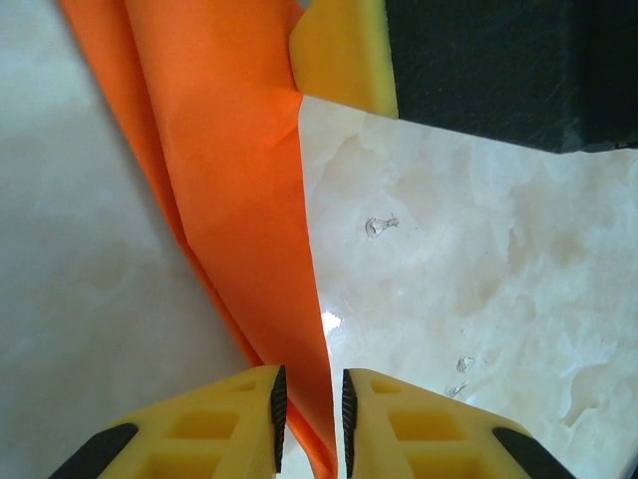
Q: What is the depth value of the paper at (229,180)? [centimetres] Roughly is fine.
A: 10 cm
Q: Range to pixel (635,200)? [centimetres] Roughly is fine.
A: 22 cm
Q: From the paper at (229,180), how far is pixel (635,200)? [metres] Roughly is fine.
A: 0.24 m
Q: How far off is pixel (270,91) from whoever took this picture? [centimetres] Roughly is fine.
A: 10 cm
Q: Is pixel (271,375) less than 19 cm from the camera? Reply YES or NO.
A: YES
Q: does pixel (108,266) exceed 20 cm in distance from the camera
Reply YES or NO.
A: NO
